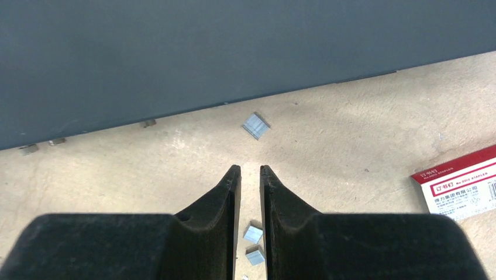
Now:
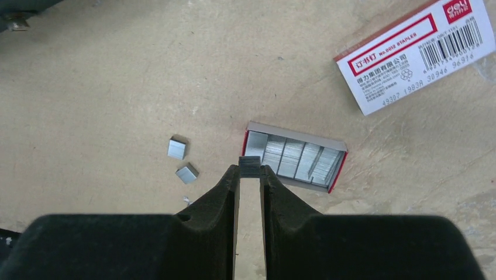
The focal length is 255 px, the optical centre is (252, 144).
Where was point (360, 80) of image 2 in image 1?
[437, 200]
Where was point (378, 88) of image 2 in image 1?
[450, 208]
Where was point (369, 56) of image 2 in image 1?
[448, 183]
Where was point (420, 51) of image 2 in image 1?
[489, 185]
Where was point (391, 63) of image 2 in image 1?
[464, 191]
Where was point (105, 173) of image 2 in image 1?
hidden
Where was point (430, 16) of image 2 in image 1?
out of view
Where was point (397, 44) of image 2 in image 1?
[471, 178]
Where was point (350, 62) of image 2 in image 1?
[432, 186]
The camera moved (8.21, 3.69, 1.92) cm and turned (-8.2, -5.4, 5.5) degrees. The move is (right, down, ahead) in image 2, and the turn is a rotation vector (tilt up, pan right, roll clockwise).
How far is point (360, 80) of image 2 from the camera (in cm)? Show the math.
Match in image 1: (437, 200)
Lens distortion: small
Without the rotation = (437, 200) rotated by (8.2, 5.4, -5.5) degrees = (476, 145)
Shift in x = 476 - 360 = 116 px
Pixels from centre = 476 - 252 = 224 px
Depth = (focal length × move right - pixels from centre × move ahead) / shift = (255 × 8.21 - 224 × 1.92) / 116 = (2093.55 - 430.08) / 116 = 1663.47 / 116 = 14.3 cm
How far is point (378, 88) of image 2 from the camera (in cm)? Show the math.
Match in image 1: (450, 208)
Lens distortion: small
Without the rotation = (450, 208) rotated by (8.2, 5.4, -5.5) degrees = (491, 153)
Shift in x = 491 - 378 = 113 px
Pixels from centre = 491 - 252 = 239 px
Depth = (focal length × move right - pixels from centre × move ahead) / shift = (255 × 8.21 - 239 × 1.92) / 113 = (2093.55 - 458.88) / 113 = 1634.67 / 113 = 14.5 cm
